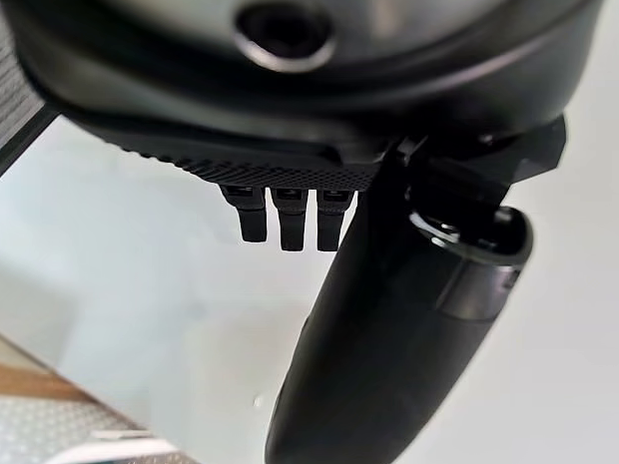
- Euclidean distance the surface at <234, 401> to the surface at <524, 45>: 301 millimetres.
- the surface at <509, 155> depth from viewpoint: 60 millimetres.
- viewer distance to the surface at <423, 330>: 59 millimetres.
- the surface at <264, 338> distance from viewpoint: 281 millimetres.
